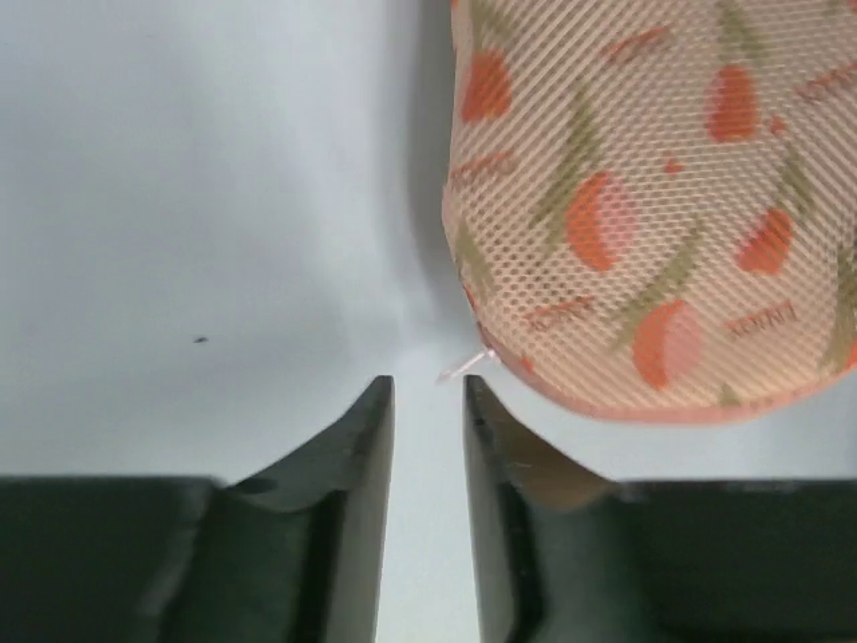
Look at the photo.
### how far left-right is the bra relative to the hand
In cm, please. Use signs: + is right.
6.6

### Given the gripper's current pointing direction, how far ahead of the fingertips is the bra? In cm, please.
4.8

